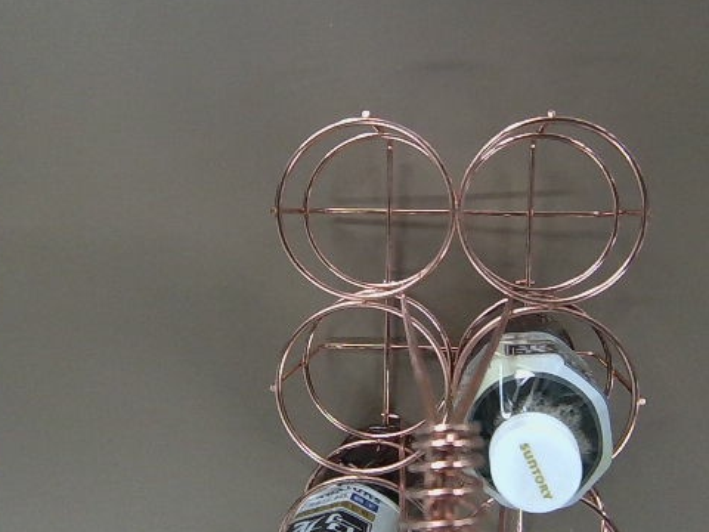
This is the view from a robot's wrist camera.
<question>How much distance separates the camera from the point at column 618, row 314 in inches? No need to be exact. Digits only.</question>
<answer>17</answer>
<question>How far back from the lens is the point at column 418, row 65 in inches? No need to be exact. Digits only.</question>
<answer>18</answer>
<question>Where along the depth axis is the point at column 334, row 216, counting from the camera in inches? No need to be exact. Digits only.</question>
<answer>18</answer>
<question>Length of the straight line joining the point at column 359, row 30 and the point at column 39, row 501 in inches? No need to be exact. Digits only.</question>
<answer>15</answer>
<question>Kindly provide the distance between the point at column 618, row 314 and the point at column 418, row 65. I need it in inches. No need to be exact. Digits only.</question>
<answer>8</answer>
<question>How far is the point at column 275, row 455 from where the picture was taken in inches? No need to be exact. Digits only.</question>
<answer>18</answer>
<question>How far does the point at column 183, row 494 lie from the point of view of this shot in inches? No need to be exact. Digits only.</question>
<answer>19</answer>
<question>Can you tell how far the point at column 39, row 501 is from the camera in inches? No need to be exact. Digits only.</question>
<answer>19</answer>
